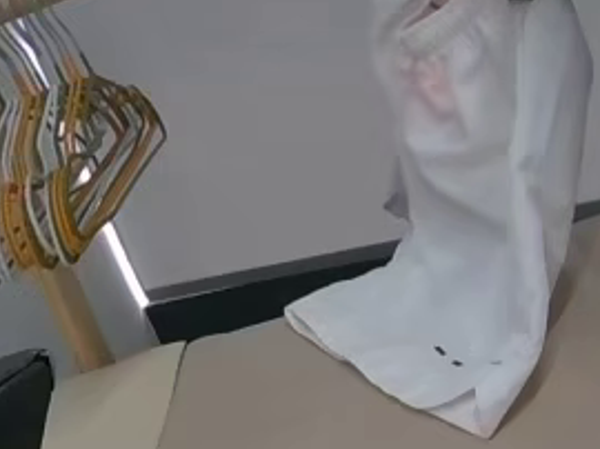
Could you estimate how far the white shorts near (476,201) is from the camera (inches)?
24.2 inches
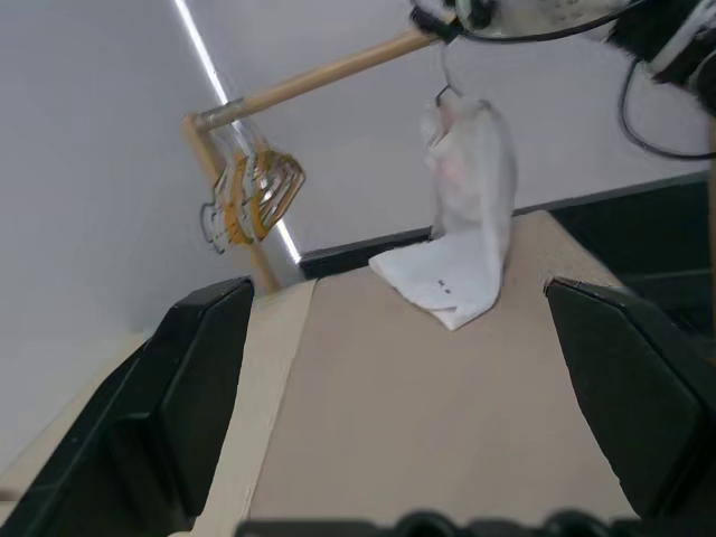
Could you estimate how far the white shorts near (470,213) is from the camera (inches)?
24.7 inches
